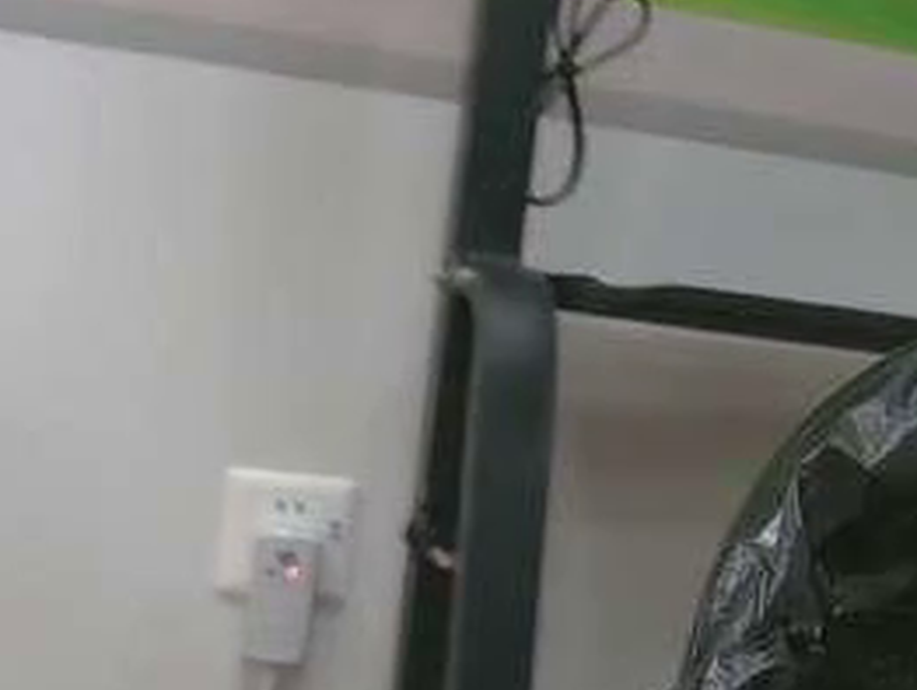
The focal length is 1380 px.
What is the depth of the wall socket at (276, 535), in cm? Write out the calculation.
True size ≈ 8.7 cm
Endpoints: (218, 530), (351, 542)
Apparent size = sqrt((351 - 218)^2 + (542 - 530)^2) = 134 px
Depth = focal length * true size / apparent size = 1380 * 8.7 / 134 = 89.6 cm
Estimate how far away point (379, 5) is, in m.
0.894
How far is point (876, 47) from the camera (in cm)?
98.2
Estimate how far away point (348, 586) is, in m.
0.940
